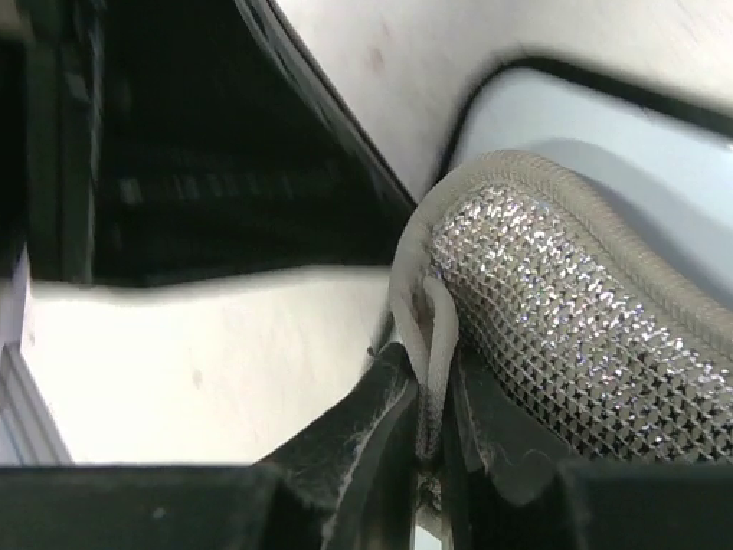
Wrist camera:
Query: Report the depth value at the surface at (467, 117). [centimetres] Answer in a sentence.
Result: Seen from the camera, the surface at (467, 117) lies at a depth of 16.0 centimetres.
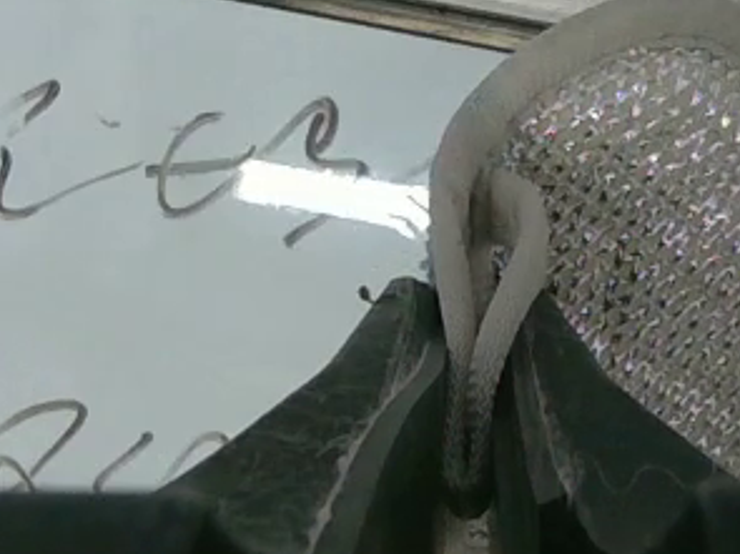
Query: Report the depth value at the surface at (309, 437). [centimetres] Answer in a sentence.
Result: Seen from the camera, the surface at (309, 437) lies at a depth of 9.2 centimetres.
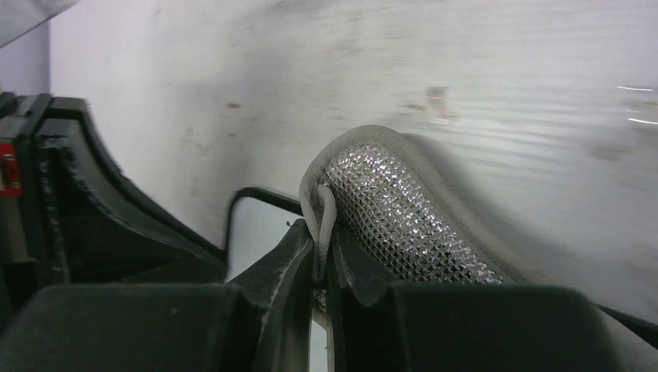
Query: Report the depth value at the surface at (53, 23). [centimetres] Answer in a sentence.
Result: Seen from the camera, the surface at (53, 23) lies at a depth of 41.7 centimetres.
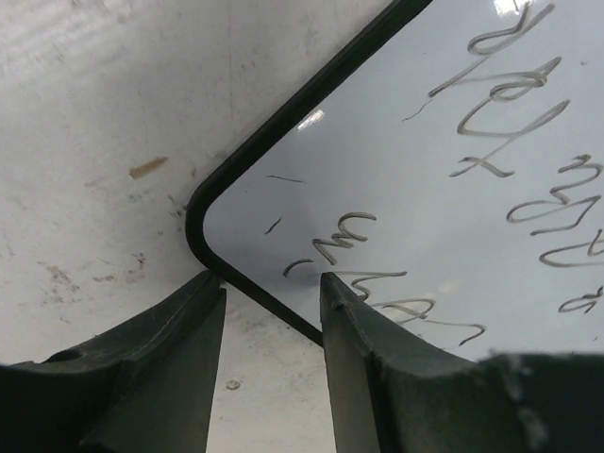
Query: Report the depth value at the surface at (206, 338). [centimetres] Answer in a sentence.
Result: Seen from the camera, the surface at (206, 338) lies at a depth of 11.6 centimetres.
